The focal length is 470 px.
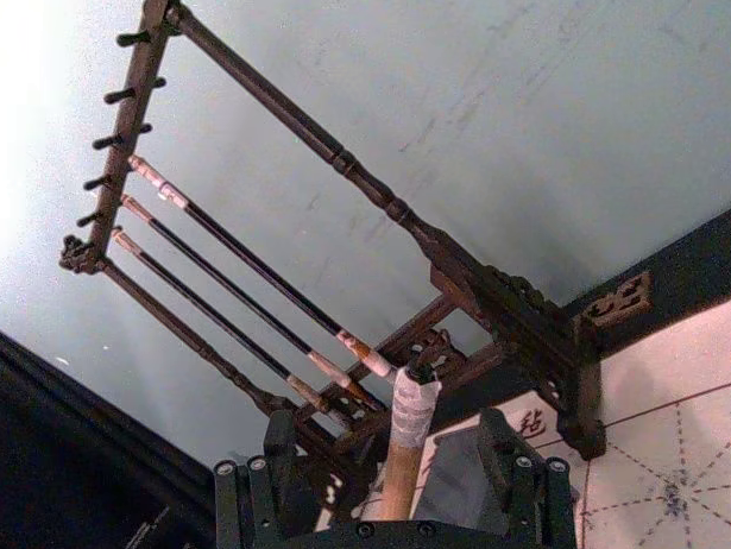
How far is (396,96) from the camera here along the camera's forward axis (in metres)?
0.35

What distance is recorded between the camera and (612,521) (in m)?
0.21

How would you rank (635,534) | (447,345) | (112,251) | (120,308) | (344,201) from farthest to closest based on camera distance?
(120,308) → (112,251) → (344,201) → (447,345) → (635,534)

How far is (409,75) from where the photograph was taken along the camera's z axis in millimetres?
334

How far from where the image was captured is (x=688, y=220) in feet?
1.03

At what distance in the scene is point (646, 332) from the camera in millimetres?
278

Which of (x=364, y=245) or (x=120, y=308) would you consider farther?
(x=120, y=308)

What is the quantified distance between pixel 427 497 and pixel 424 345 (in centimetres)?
11.0

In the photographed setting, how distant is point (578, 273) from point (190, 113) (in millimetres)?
370

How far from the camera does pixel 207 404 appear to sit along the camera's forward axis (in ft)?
2.61

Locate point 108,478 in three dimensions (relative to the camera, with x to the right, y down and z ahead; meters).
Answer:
(-0.514, 0.409, 0.928)

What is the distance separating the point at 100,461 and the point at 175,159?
748 mm

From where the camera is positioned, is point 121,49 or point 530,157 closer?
point 530,157

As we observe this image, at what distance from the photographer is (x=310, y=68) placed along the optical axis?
0.36m

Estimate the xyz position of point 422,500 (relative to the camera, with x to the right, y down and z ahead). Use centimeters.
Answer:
(2.8, 11.2, 23.0)

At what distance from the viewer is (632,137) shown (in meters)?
0.30

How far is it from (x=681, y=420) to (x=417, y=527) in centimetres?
18.2

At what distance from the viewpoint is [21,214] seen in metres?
0.66

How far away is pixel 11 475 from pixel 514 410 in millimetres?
965

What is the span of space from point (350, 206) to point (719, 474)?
1.048ft

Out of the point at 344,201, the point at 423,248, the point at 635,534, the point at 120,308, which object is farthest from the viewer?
the point at 120,308

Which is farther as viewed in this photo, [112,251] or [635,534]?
[112,251]

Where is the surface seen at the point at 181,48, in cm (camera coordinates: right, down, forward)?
(-15.8, -19.4, 39.8)
